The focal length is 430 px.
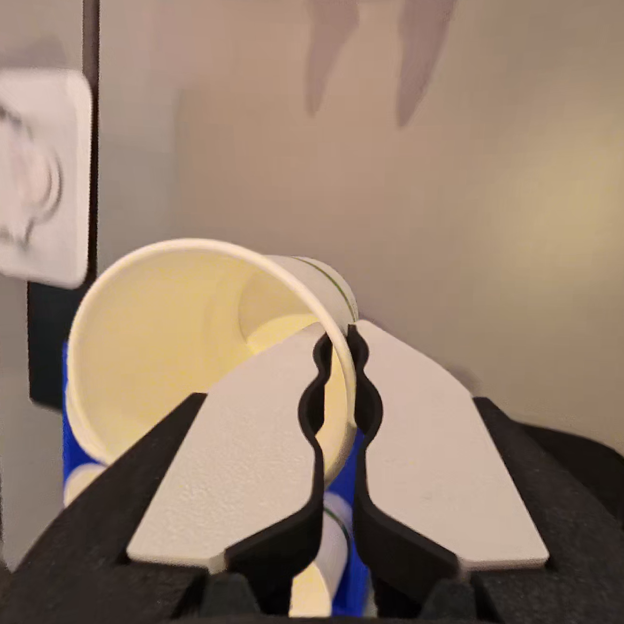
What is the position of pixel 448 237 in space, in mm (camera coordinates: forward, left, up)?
(358, -116, 59)

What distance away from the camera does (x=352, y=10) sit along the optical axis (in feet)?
1.267

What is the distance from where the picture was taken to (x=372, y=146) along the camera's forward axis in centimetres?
38.3

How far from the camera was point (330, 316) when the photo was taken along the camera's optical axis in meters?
0.117

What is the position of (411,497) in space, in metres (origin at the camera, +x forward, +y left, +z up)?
(0.069, -0.017, -0.032)

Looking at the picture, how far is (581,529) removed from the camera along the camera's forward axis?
6.2 cm

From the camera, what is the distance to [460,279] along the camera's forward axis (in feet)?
1.164

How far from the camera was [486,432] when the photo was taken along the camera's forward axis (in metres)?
0.082

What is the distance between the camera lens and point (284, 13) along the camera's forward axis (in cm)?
41.2

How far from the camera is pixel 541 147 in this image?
327mm

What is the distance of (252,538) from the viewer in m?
0.064

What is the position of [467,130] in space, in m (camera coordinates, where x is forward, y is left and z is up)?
(0.349, -0.126, 0.141)
